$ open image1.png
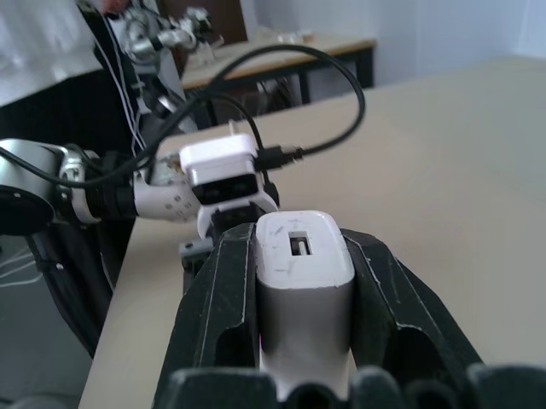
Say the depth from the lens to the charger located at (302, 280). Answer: 7.1 cm
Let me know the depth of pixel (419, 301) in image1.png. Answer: 6.3 cm
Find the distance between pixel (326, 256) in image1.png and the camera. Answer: 7.6 cm
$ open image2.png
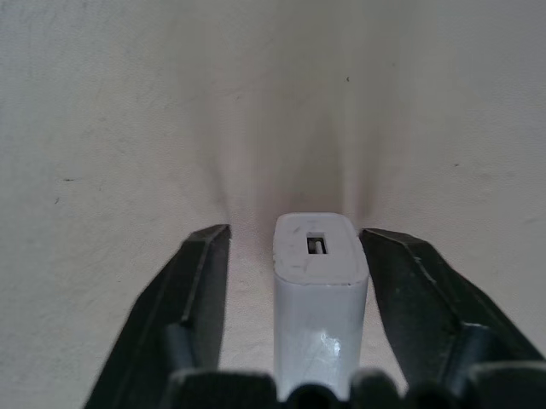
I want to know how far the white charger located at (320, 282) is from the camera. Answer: 8.0 cm
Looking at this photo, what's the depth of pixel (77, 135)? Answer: 10.4 cm
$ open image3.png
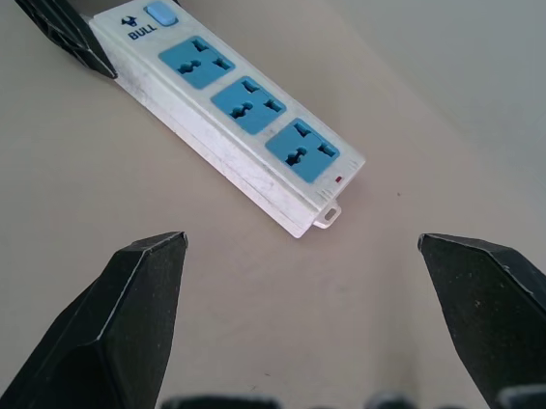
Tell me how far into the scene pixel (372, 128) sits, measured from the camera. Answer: 30.1 cm
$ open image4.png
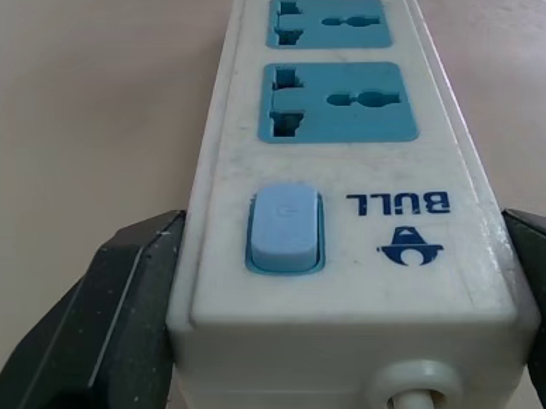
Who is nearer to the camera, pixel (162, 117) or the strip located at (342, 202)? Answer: The strip located at (342, 202)
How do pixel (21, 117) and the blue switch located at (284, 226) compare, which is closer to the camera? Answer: The blue switch located at (284, 226)
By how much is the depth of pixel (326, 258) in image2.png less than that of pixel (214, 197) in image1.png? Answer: 14.6 cm
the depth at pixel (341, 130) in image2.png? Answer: 10.1 cm
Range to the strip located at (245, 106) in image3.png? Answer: 22.3 cm
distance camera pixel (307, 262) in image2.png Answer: 8.5 cm
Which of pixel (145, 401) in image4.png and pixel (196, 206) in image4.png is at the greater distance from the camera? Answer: Pixel (196, 206) in image4.png
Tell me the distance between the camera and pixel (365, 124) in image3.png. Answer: 30.0 cm
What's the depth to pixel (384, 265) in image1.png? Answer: 7.1 cm
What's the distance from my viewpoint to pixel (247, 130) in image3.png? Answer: 21.2 cm
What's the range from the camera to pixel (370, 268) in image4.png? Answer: 8.9 cm
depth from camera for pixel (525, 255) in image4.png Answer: 8.9 cm
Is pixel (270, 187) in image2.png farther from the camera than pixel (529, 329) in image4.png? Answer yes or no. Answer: Yes
